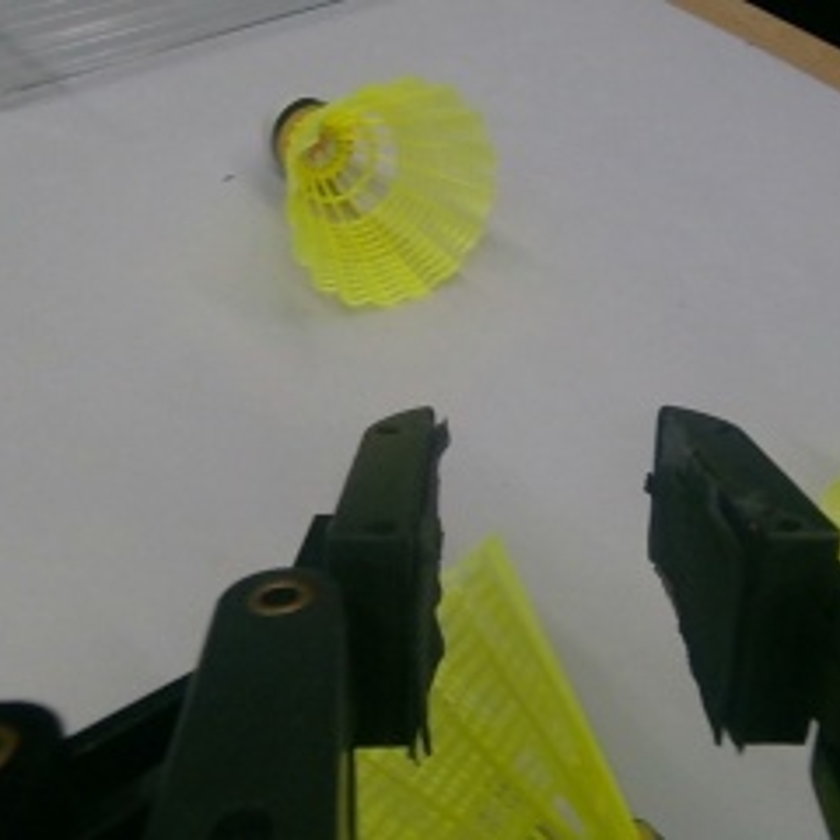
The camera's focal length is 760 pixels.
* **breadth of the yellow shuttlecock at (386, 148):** 6.2 centimeters
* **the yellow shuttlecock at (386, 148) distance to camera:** 23.8 centimeters
